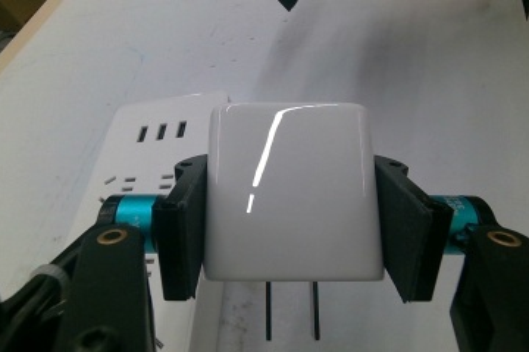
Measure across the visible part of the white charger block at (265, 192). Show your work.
Real size ~ 4.8 cm
Edges: (207, 192), (375, 192)
Size in pixels = 375 - 207 = 168 px
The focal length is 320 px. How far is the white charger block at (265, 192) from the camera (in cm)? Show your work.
Depth = focal length * real size / size in pixels = 320 * 4.8 / 168 = 9.1 cm
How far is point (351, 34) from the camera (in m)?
0.247
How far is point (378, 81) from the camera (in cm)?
21.7
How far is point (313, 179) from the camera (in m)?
0.091
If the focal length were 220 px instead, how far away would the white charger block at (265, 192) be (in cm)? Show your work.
Depth = focal length * real size / size in pixels = 220 * 4.8 / 168 = 6.3 cm
